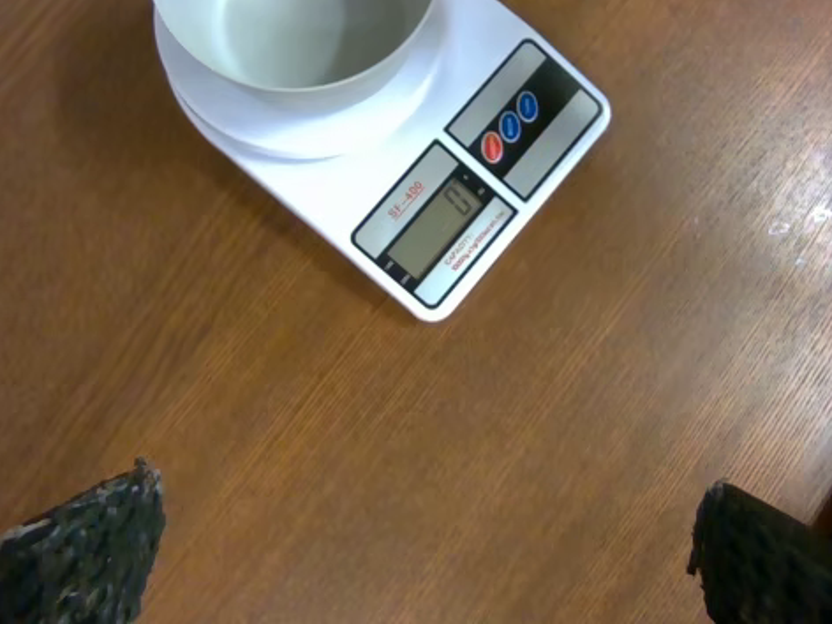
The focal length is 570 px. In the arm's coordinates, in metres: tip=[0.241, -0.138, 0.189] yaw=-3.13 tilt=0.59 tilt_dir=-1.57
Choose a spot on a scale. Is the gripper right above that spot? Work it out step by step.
Scale: pixel (415, 173)
Spot straight below the gripper: (433, 427)
Gap right in the picture ≈ -0.011 m
Gap up in the picture ≈ 0.126 m
Picture right, in the arm's axes = (cos(yaw), sin(yaw)) = (cos(-3.13), sin(-3.13)) = (-1.000, -0.012)
Picture up, in the arm's axes = (-sin(yaw), cos(yaw)) = (0.012, -1.000)
Move = gap right * picture right + gap up * picture up = -0.011 * (-1.000, -0.012) + 0.126 * (0.012, -1.000) = (0.013, -0.126) m
New position = tip + move = (0.241, -0.138) + (0.013, -0.126) = (0.254, -0.264) m
Distance to move = sqrt(0.013^2 + (-0.126)^2) = 0.127 m
Lined up (within 0.02 m)? 0.127 >= 0.02, so no
